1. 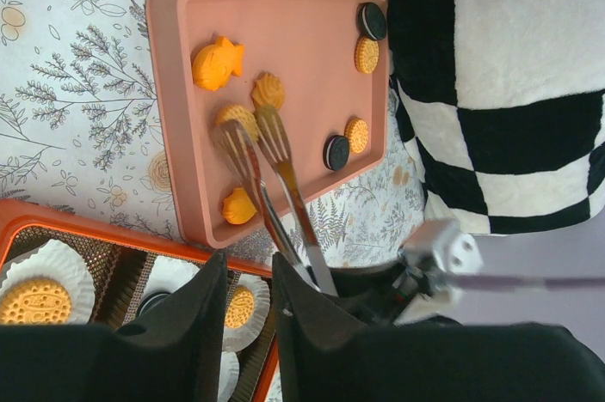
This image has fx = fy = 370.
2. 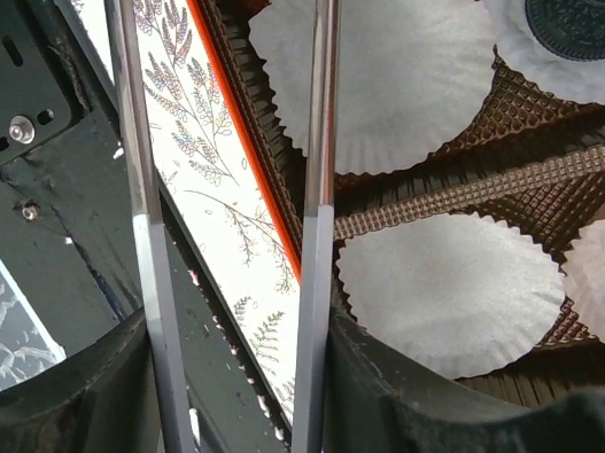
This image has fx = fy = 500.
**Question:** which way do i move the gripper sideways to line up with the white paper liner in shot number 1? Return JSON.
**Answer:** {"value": "left"}

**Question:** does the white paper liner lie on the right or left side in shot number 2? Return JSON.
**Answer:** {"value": "right"}

